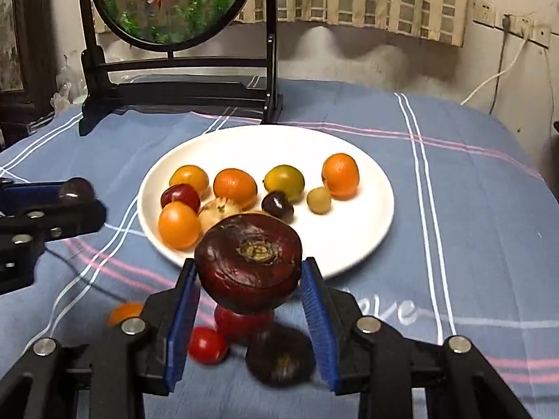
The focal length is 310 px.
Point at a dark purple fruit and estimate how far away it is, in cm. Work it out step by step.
Pixel: (277, 205)
Edge pixels: (265, 196), (293, 212)
Apparent span = √((293 − 265)² + (212 − 196)²) = 32 px
Physical span ≈ 3.1 cm
Depth = focal length × physical span / apparent span = 310 × 3.1 / 32 = 30.0 cm
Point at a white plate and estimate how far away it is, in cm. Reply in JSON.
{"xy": [342, 237], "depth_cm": 28.0}
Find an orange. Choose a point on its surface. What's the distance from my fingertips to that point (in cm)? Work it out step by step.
Where the fingertips would meet: at (254, 273), depth ≈ 12.9 cm
Orange: at (339, 171), depth ≈ 31.0 cm
Forward = object depth − fingertip depth = 31.0 − 12.9 = 18.1 cm
Right of the fingertips ≈ 8.8 cm
Down from the fingertips ≈ -5.3 cm
Straight-line distance = √(forward² + right² + down²) = √(18.1² + 8.8² + (-5.3)²) = 20.8 cm
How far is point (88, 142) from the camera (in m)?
0.477
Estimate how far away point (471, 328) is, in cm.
18.2
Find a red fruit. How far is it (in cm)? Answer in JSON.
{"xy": [206, 345], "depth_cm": 18.7}
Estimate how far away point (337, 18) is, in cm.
84.8
